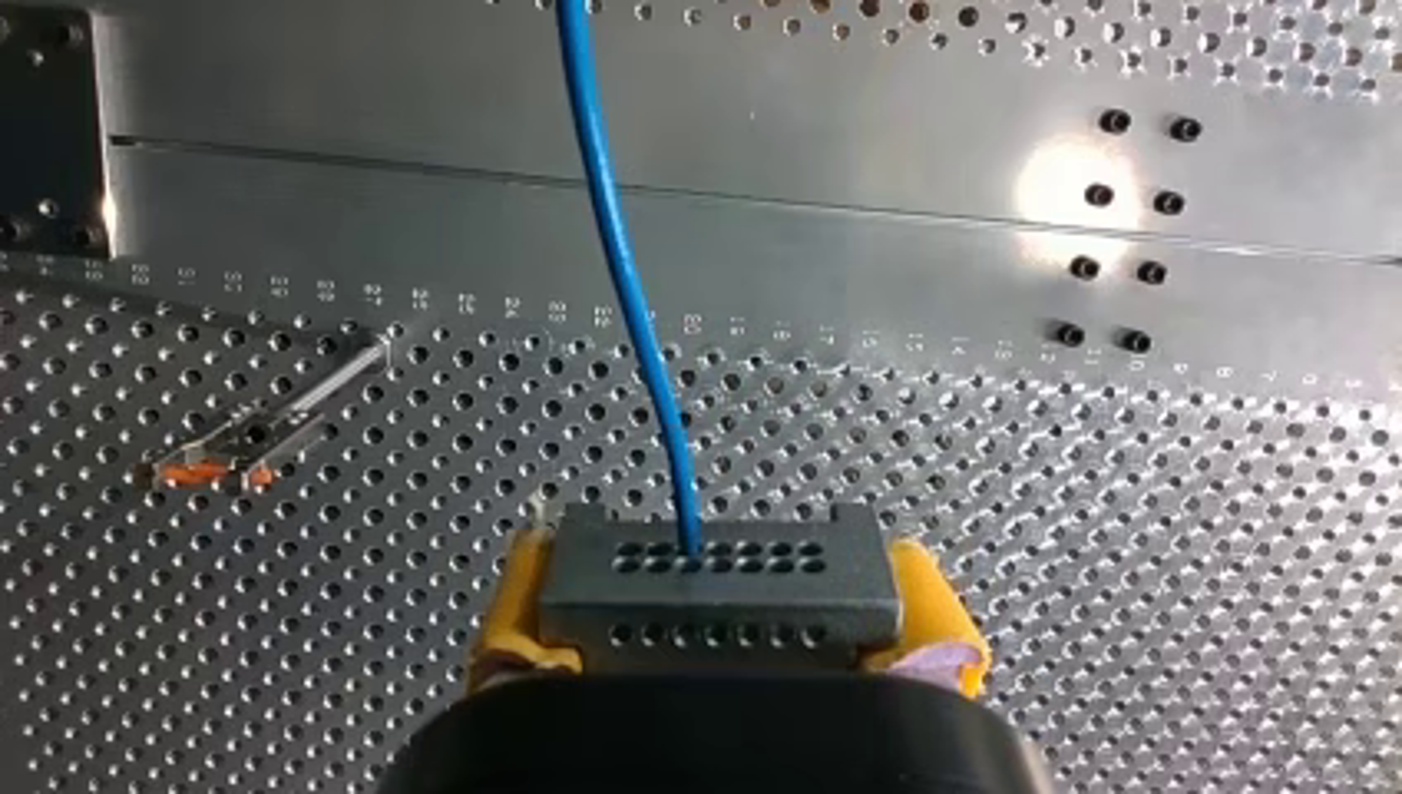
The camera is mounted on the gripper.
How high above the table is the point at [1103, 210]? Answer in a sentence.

Its height is 0 mm.

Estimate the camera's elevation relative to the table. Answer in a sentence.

It's 433 mm up.

